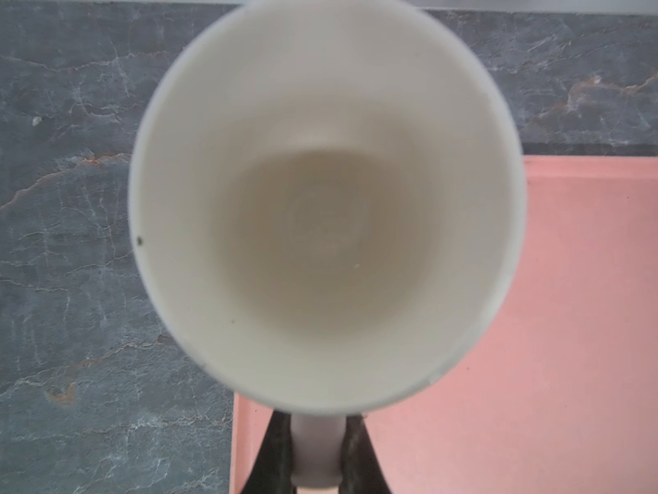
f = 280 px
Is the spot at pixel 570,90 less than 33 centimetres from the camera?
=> Yes
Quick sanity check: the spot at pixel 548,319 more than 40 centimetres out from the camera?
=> No
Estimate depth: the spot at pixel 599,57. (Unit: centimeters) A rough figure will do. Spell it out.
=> Twenty-one centimetres
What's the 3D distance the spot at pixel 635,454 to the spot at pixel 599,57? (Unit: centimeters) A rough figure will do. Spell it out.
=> Twenty-five centimetres
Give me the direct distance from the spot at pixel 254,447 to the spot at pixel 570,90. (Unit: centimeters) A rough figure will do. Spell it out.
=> Thirty-two centimetres
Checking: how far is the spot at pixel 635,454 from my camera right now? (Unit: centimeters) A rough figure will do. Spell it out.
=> Seventeen centimetres
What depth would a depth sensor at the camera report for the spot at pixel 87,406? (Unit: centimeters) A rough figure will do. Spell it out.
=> Seventeen centimetres
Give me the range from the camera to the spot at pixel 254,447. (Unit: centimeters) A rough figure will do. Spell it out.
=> Seventeen centimetres
